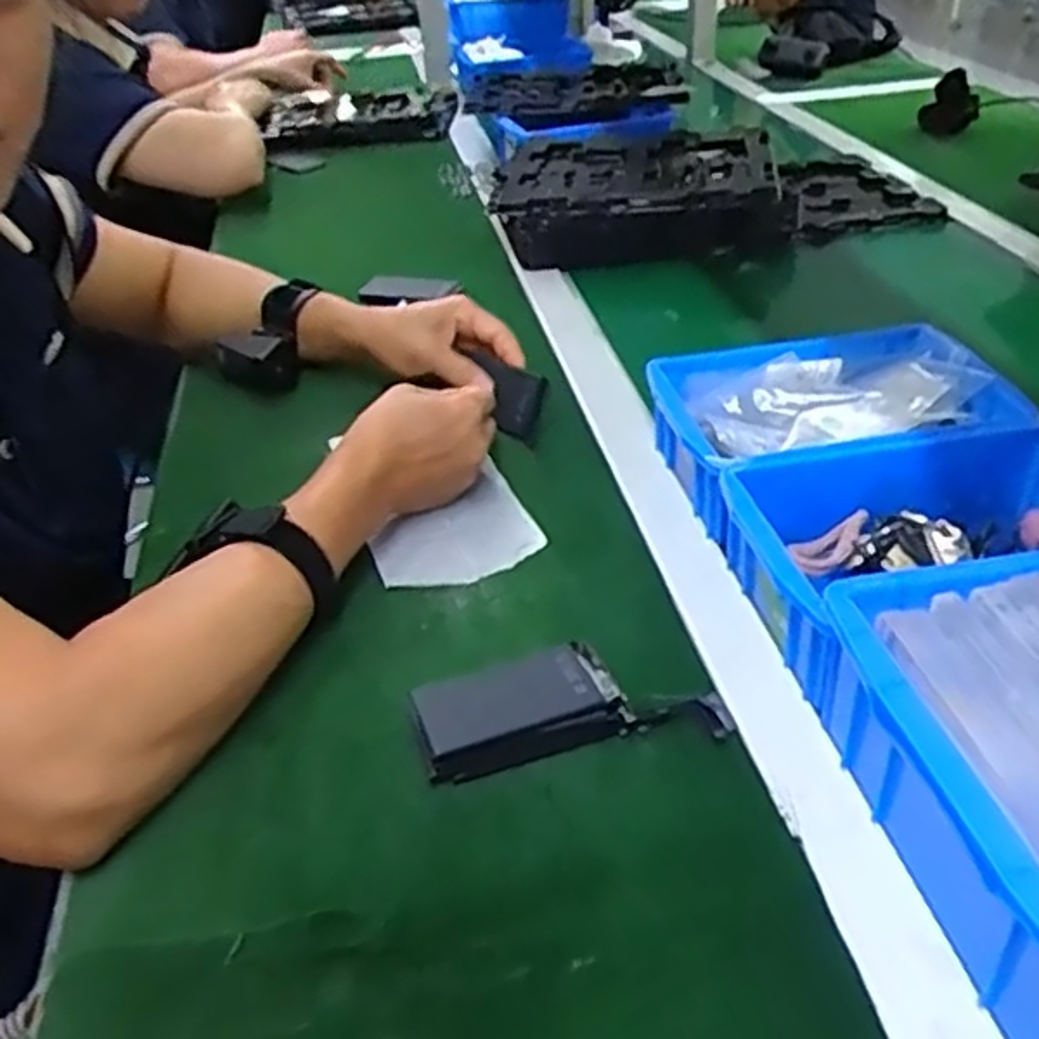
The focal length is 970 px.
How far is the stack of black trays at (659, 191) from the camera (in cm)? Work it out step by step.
Opposite edges: (489, 208), (781, 184)
Real size: about 30.8 cm
Apparent size = sqrt((781 - 489)^2 + (208 - 184)^2) = 293 px
Distance from the camera = focal length * real size / apparent size = 970 * 30.8 / 293 = 102.0 cm
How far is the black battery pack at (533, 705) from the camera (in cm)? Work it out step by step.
Opposite edges: (422, 740), (616, 682)
Real size: about 9.3 cm
Apparent size = sqrt((616 - 422)^2 + (740 - 682)^2) = 202 px
Distance from the camera = focal length * real size / apparent size = 970 * 9.3 / 202 = 44.7 cm
